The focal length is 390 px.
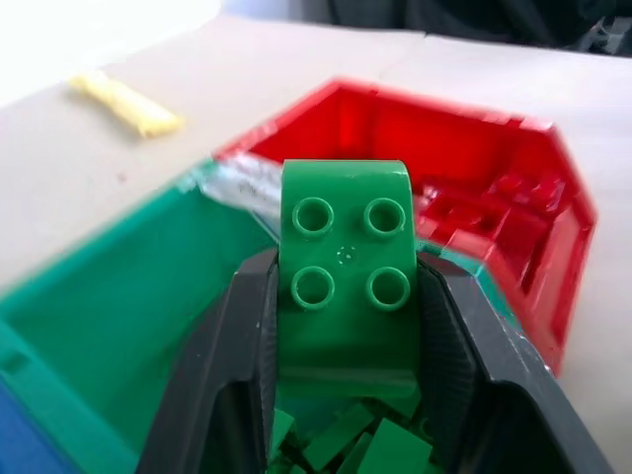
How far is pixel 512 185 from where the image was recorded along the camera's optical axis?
0.746 ft

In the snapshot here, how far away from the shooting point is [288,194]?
0.306 feet

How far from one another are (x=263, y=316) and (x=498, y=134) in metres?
0.212

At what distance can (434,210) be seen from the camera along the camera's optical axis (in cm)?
24.5

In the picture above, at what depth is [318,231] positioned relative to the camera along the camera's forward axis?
88 mm

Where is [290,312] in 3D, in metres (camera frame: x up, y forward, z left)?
(-0.016, 0.085, 0.005)

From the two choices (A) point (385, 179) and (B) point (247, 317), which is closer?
(B) point (247, 317)

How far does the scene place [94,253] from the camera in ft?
0.538

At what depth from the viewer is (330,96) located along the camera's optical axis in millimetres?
270

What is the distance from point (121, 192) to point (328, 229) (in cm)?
30.5

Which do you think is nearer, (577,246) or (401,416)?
(401,416)

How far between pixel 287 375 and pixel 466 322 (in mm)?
40

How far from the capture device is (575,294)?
0.681 ft

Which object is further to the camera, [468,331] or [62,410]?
[62,410]

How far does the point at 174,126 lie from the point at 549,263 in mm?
375

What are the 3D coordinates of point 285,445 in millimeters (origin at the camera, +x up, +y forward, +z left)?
(-84, 156, 12)

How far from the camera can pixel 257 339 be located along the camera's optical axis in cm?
6.3

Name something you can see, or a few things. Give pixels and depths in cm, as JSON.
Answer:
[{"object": "green block", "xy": [346, 281], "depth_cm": 8.6}]
